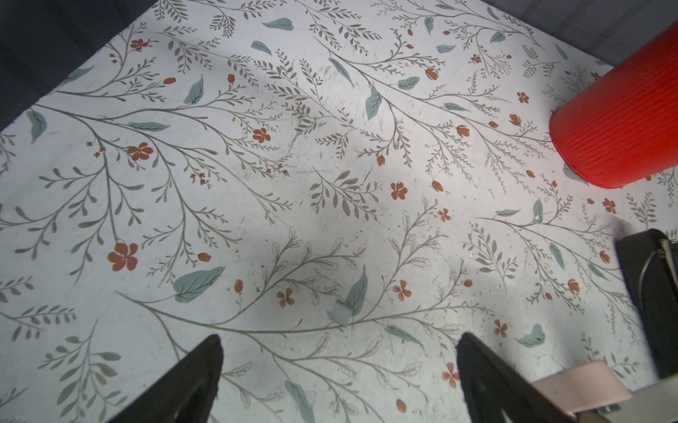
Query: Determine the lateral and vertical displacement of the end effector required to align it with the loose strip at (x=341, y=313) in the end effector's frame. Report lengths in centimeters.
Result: right: 0.3 centimeters, down: 5.0 centimeters
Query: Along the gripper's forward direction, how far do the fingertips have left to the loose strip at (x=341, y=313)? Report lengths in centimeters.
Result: around 6.1 centimeters
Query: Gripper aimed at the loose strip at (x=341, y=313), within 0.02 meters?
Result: no
